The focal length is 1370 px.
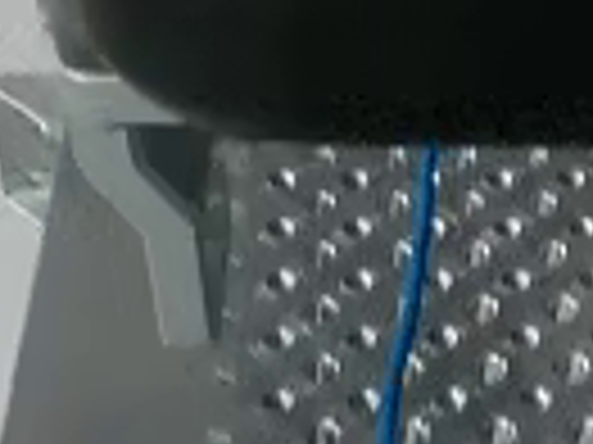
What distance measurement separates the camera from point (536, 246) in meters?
0.355

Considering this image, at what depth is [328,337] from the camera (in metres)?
0.332

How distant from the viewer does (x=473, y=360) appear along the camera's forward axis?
32.7 centimetres

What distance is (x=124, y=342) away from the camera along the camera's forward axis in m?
0.333

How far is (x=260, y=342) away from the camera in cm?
33.3

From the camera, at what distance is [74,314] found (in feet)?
1.115

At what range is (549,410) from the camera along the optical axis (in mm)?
314
